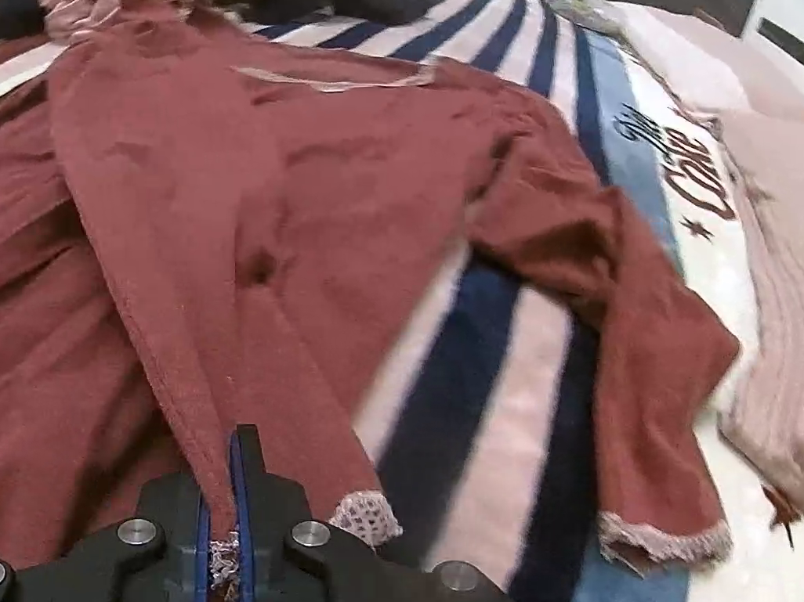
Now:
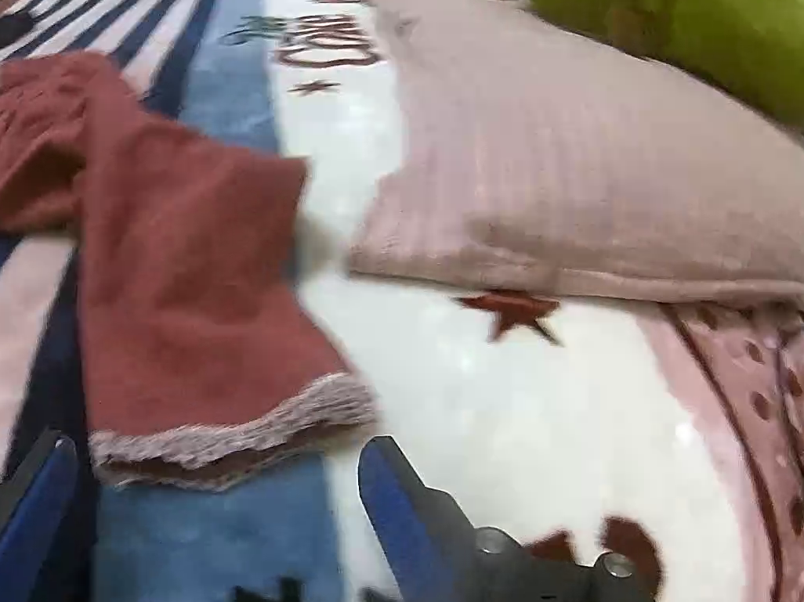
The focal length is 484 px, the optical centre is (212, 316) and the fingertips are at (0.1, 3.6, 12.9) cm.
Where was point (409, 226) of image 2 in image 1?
[762, 421]
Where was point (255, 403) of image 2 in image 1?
[686, 524]
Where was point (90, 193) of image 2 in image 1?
[622, 294]
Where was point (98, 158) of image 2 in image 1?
[631, 266]
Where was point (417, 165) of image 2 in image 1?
[772, 366]
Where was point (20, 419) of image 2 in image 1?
[543, 475]
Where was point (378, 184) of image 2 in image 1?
[745, 366]
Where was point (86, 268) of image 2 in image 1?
[609, 360]
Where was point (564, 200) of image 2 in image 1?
out of view
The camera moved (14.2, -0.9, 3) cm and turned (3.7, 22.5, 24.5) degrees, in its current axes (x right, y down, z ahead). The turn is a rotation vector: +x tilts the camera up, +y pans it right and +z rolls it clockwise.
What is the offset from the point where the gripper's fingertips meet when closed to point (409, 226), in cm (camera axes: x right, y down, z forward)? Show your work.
Match in image 1: (762, 421)
Lens distortion: too large to triangulate
Estimated depth ≈ 19.5 cm
Right of the camera ≈ 8.6 cm
Down from the camera ≈ -3.9 cm
From the fingertips = (right, down, depth) − fingertips = (8.6, -3.9, 19.5) − (0.1, 3.6, 12.9) = (8.5, -7.5, 6.6) cm
Between the fingers? no
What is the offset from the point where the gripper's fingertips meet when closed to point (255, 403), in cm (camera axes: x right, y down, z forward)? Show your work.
Match in image 1: (686, 524)
Lens distortion: too large to triangulate
Estimated depth ≈ 14.1 cm
Right of the camera = (x − centre x) × depth ÷ focal length = (255 − 212) × 14.1 ÷ 484 = 1.3 cm
Down from the camera = (y − centre y) × depth ÷ focal length = (403 − 316) × 14.1 ÷ 484 = 2.5 cm
From the fingertips = (right, down, depth) − fingertips = (1.3, 2.5, 14.1) − (0.1, 3.6, 12.9) = (1.2, -1.1, 1.2) cm
Between the fingers? maybe
